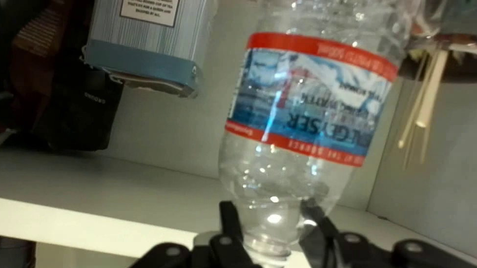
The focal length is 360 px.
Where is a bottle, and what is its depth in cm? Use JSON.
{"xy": [326, 52], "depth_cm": 12.5}
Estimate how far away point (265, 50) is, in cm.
13.4
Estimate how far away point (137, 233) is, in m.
0.18
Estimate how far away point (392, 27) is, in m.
0.12
